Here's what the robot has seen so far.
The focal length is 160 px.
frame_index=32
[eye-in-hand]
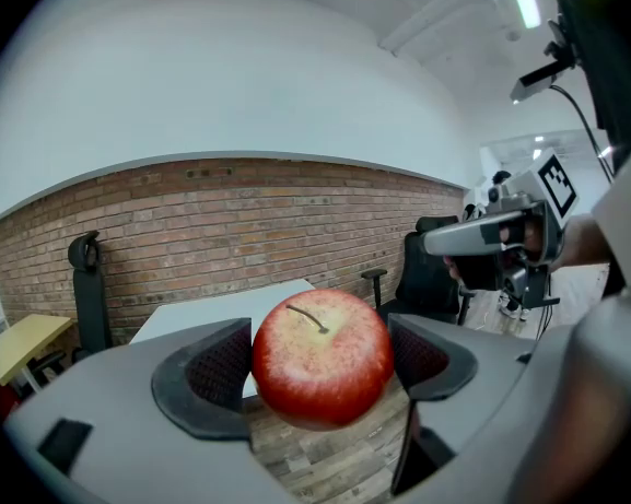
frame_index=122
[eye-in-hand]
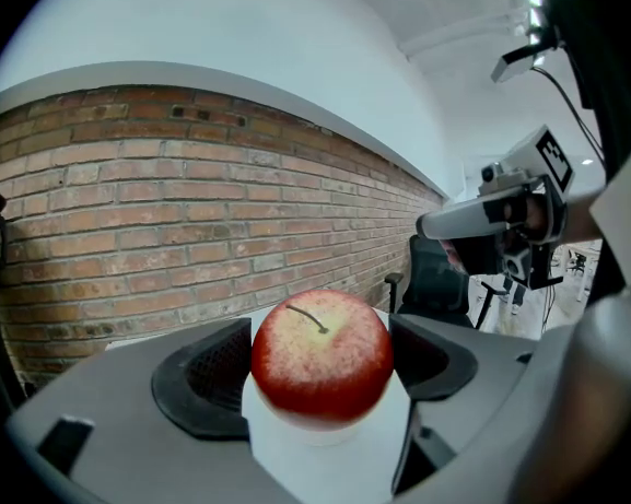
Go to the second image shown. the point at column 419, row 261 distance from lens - 111.4 cm
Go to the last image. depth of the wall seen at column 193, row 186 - 36.3 cm
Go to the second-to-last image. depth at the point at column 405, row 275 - 116.0 cm
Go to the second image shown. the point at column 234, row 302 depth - 47.7 cm
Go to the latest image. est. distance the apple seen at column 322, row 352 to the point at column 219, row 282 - 46.3 cm
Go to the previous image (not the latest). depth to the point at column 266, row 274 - 85.5 cm
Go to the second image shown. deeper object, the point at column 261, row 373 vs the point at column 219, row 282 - The point at column 219, row 282
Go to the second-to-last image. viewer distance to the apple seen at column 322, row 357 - 7.0 cm
